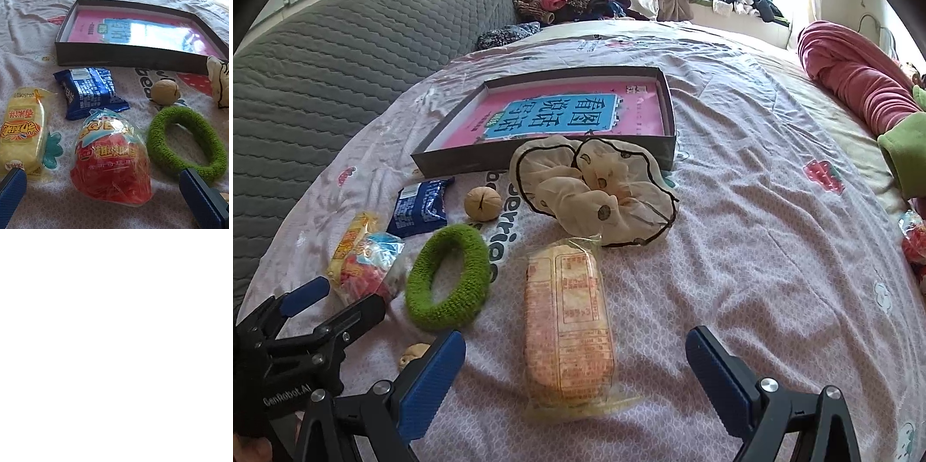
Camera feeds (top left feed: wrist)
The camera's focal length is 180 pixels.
1. Let's figure out how wide the red snack bag near <112, 163> is. Measure in cm.
5.0
2. What's the distance to the red snack bag near <112, 163> from the camera position in cm?
10.4
